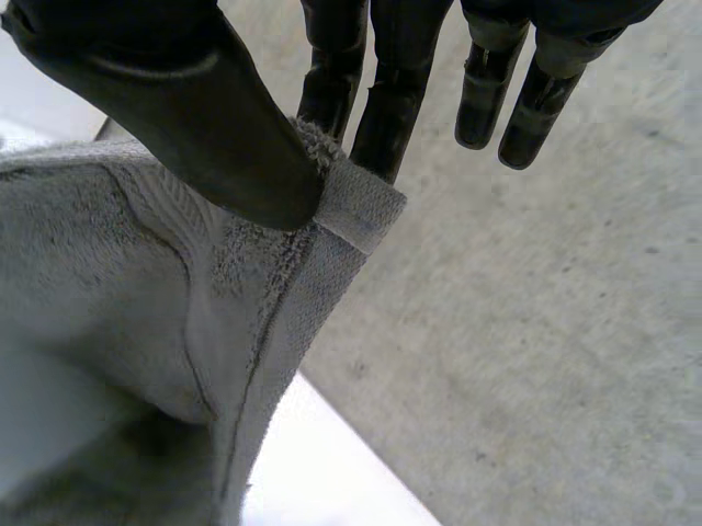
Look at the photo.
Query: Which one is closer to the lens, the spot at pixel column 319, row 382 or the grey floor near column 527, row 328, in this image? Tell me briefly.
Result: Looks like the grey floor near column 527, row 328.
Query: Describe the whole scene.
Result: A black robotic hand reaches in from the top and grips the edge of a grey, fuzzy cloth. The cloth hangs down over the left side of the view, with a bright white surface partly visible behind it. A speckled grey floor fills most of the right side.
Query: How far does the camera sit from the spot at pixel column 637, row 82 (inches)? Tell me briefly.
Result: I'd say 21.4 inches.
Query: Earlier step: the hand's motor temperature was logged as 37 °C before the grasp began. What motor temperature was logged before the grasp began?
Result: The motor temperature was logged as 37 °C.
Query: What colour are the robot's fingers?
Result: The robot's fingers are black.
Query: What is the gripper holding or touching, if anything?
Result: It is pinching the edge of a grey towel-like cloth.
